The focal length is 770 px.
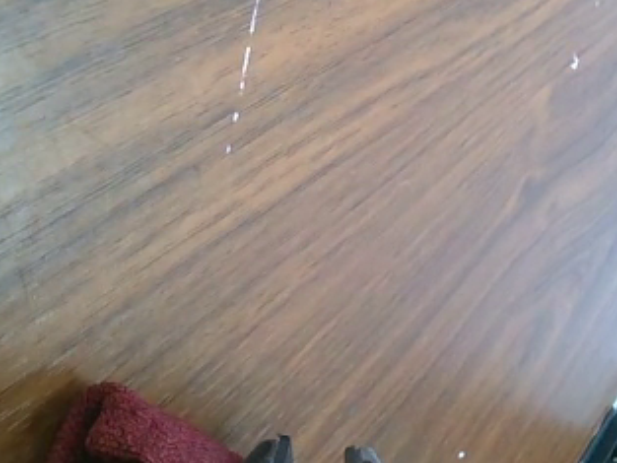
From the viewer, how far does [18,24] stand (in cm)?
9.6

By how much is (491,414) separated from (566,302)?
7.3 cm

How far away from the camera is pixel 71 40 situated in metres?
0.103

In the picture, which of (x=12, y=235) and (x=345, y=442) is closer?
(x=12, y=235)

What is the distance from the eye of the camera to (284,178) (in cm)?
14.5

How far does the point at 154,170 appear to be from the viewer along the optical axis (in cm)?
11.9

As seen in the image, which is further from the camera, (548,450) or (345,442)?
(548,450)

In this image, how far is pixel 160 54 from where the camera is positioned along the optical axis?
4.52 inches

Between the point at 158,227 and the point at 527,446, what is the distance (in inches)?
10.85

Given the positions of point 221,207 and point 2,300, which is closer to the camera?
point 2,300

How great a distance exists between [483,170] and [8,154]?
0.149 m

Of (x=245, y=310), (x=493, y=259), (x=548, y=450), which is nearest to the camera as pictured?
(x=245, y=310)

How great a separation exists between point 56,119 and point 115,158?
0.037 feet

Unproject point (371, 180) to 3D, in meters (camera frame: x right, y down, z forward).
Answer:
(0.014, -0.011, 0.170)

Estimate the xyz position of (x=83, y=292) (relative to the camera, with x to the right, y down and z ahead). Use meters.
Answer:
(-0.032, 0.009, 0.113)

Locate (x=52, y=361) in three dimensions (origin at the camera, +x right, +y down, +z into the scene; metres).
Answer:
(-0.037, 0.019, 0.111)

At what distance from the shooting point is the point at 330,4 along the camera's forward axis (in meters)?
0.143

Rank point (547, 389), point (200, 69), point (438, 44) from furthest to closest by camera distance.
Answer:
point (547, 389) > point (438, 44) > point (200, 69)

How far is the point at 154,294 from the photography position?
12.5cm

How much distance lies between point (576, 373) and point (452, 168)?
235mm

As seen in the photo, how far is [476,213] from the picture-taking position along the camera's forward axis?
0.222m

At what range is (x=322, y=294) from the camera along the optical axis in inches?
6.53
